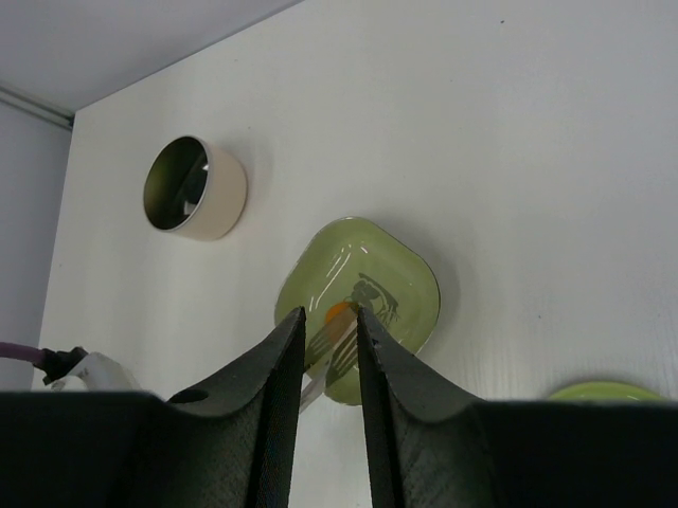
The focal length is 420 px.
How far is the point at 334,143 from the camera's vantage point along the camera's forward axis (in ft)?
1.469

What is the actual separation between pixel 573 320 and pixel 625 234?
72 millimetres

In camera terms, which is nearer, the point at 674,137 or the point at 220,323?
the point at 674,137

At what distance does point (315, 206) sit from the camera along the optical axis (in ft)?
1.457

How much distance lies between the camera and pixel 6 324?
710 mm

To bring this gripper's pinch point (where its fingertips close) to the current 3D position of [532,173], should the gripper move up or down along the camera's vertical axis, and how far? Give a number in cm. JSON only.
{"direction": "up", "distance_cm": 8.9}

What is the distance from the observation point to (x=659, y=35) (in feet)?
1.014

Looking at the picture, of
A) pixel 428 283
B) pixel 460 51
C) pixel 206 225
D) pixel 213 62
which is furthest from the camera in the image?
pixel 213 62

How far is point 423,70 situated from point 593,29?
0.145m

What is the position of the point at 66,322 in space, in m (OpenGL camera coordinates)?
(-0.436, -0.104, -0.657)

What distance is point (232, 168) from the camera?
477mm

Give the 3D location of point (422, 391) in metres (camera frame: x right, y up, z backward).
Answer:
(0.016, -0.025, -0.078)

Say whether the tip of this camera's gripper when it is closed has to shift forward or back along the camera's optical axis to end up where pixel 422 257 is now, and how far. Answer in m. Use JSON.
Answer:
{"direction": "forward", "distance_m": 0.198}

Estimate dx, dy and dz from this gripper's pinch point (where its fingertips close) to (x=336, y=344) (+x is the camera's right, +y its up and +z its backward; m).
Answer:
(0.001, -0.060, -0.234)

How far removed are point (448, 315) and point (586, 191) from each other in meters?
0.143

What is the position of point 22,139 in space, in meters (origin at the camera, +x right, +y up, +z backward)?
(-0.585, 0.219, -0.759)

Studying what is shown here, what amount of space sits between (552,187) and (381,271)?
0.513 feet

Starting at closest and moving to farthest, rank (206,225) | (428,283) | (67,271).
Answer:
(428,283) < (206,225) < (67,271)

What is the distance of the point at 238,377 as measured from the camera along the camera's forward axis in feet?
0.277

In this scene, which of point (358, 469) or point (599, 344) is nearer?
point (599, 344)

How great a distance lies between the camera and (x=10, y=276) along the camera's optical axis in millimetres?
722

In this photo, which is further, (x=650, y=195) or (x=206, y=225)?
(x=206, y=225)

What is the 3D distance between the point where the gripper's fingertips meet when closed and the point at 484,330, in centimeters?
22.2

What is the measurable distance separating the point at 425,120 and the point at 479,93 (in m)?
0.053

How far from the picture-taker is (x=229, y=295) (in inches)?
18.97

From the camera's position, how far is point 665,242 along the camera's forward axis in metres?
0.282

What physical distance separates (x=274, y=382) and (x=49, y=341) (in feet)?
2.481
